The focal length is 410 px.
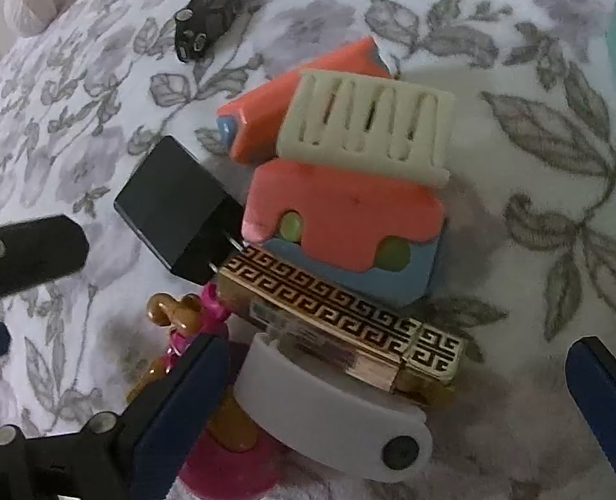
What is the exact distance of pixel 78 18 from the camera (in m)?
0.382

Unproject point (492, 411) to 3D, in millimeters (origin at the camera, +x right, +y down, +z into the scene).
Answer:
(55, 52, 111)

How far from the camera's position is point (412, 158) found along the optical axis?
106 mm

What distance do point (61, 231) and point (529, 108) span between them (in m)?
0.174

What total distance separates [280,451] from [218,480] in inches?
0.88

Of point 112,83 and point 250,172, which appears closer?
point 250,172

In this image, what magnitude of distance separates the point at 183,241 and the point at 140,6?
293 millimetres

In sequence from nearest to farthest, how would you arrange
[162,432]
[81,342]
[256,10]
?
[162,432], [81,342], [256,10]

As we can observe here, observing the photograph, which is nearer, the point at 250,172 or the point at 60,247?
the point at 60,247

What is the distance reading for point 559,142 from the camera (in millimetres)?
127

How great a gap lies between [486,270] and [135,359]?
15.3 cm

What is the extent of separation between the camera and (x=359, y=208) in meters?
0.124

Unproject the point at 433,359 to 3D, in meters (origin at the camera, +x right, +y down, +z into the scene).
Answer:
(0.034, 0.031, 0.106)

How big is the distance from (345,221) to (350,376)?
4.7 centimetres

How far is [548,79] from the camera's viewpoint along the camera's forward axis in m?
0.136

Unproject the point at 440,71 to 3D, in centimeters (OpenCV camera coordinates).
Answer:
(5.5, -7.8, 15.7)

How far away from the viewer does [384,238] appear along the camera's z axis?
121mm

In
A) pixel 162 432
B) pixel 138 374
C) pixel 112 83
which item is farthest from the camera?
pixel 112 83

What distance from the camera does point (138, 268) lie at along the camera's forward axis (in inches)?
7.36

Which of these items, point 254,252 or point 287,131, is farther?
point 254,252

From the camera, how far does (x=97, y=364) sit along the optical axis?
0.181 m

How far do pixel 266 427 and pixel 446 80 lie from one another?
14.7 centimetres

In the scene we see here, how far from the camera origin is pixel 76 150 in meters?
0.253
